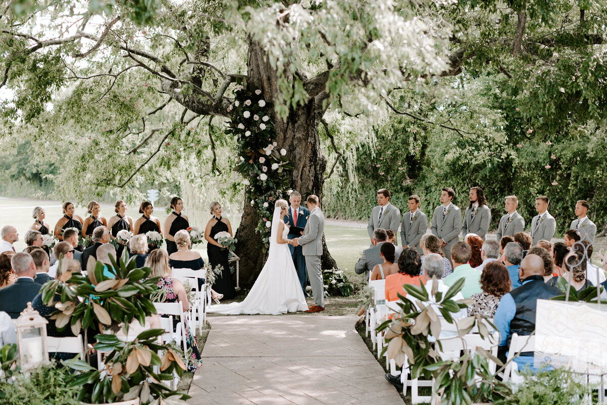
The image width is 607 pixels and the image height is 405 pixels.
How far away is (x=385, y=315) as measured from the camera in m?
5.61

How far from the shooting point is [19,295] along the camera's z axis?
4.41 meters

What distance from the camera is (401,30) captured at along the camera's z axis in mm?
3643

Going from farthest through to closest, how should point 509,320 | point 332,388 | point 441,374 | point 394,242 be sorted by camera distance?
point 394,242
point 332,388
point 509,320
point 441,374

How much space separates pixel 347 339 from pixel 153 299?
2.65m

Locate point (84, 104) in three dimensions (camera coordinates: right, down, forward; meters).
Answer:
(-4.44, -1.98, 11.36)

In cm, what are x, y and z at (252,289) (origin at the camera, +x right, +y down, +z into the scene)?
(-82, 140, 901)

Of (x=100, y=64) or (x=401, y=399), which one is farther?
(x=100, y=64)

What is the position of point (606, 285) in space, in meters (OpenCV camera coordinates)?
(2.61, 0.71, 4.84)

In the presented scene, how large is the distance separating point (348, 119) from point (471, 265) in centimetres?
794

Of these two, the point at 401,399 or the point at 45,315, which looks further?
the point at 401,399

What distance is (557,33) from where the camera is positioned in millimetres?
8406

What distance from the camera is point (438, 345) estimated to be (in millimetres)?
3793

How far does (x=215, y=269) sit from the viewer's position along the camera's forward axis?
910cm

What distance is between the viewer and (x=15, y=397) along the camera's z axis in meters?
3.43

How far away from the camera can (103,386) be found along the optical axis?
3693 mm

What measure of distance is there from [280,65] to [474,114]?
10662mm

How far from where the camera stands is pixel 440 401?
12.3 ft

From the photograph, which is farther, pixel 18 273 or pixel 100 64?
pixel 100 64

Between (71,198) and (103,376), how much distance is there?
10856mm

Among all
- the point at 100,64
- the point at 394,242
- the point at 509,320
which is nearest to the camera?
the point at 509,320

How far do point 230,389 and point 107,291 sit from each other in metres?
1.94

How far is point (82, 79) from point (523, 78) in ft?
28.0
